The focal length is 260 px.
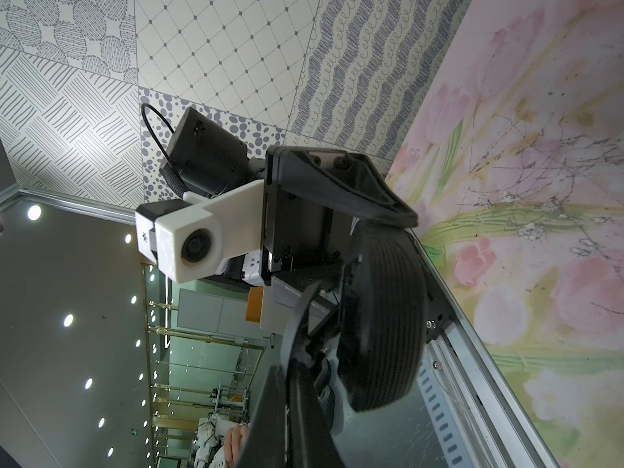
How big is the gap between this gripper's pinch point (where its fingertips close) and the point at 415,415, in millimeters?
421

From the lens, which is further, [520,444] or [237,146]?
[520,444]

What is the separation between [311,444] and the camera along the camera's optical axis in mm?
62

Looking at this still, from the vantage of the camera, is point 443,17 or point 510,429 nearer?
point 510,429

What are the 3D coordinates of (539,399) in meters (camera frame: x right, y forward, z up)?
(0.219, 0.283, -0.150)

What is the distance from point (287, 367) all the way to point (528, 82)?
0.443 meters

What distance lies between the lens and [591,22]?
301mm

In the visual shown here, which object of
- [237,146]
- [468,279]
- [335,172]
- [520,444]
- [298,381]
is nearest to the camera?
[298,381]

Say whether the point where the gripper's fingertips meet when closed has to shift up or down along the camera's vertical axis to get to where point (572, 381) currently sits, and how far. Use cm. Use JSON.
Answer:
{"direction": "down", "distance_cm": 7.4}

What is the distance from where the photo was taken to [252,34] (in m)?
0.503

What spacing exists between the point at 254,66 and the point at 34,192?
674mm

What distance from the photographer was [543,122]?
0.329 metres

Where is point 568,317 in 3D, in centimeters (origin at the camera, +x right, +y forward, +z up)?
(23.8, 27.5, -7.3)

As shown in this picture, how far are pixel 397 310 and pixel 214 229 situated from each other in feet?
0.336

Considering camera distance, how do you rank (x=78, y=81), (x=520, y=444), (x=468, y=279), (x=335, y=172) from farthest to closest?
(x=78, y=81) → (x=468, y=279) → (x=520, y=444) → (x=335, y=172)

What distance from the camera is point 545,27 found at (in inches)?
13.71

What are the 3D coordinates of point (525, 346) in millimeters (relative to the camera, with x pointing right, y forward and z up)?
(222, 304, -110)

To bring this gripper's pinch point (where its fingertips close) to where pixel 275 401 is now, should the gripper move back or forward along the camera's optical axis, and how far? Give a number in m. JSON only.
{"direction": "back", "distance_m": 0.021}

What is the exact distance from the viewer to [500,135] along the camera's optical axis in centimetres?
37.9

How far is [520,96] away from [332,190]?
0.365m

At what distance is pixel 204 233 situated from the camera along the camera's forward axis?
142mm

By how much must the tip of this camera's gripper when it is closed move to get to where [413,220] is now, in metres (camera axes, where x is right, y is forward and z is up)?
(0.056, 0.033, 0.055)

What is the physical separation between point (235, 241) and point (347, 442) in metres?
0.599

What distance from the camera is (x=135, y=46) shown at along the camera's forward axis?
48.7 cm

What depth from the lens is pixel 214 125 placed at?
212mm

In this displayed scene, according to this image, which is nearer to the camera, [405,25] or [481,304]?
[481,304]

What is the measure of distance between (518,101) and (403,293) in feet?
1.312
